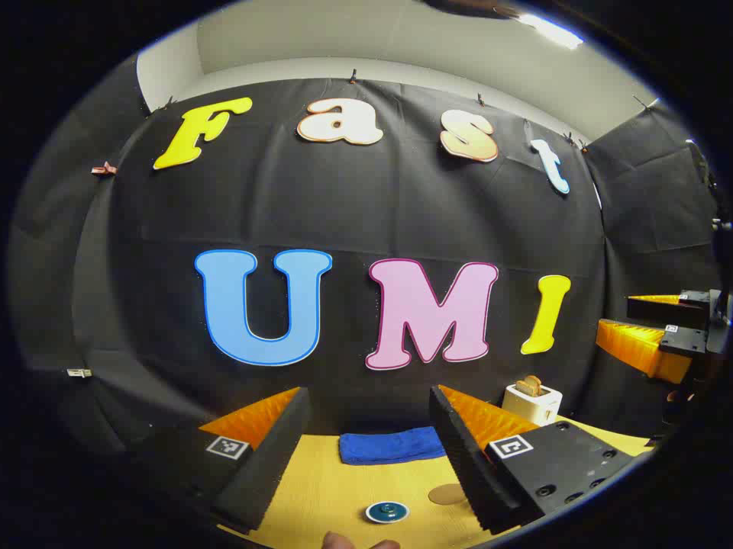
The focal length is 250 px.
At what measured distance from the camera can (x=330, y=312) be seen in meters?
0.55

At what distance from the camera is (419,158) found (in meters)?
0.60

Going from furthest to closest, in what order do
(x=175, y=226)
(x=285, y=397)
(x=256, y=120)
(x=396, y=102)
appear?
(x=396, y=102) > (x=256, y=120) > (x=175, y=226) > (x=285, y=397)

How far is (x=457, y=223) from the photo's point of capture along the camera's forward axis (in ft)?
1.97

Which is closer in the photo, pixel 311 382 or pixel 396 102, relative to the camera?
pixel 311 382

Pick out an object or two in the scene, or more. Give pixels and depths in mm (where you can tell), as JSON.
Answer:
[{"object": "coaster", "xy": [447, 493]}, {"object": "folded blue cloth", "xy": [392, 444], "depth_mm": 564}, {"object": "white toaster", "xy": [532, 402], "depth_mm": 490}, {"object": "wooden table", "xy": [324, 480]}]

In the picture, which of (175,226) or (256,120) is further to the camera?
(256,120)

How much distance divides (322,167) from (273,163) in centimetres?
13.1

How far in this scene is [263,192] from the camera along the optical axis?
52.9 cm

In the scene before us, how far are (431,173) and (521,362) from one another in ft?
2.36

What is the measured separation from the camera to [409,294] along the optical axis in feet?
1.89

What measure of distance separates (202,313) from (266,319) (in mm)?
163

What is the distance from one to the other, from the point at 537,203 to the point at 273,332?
2.912ft

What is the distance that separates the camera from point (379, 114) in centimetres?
60.4

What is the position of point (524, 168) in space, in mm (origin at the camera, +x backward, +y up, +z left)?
(-638, 419, -543)

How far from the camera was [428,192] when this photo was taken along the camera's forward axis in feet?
1.96

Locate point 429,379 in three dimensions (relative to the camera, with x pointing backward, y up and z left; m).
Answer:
(-0.594, -0.323, -0.173)

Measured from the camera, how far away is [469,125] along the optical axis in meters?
0.64
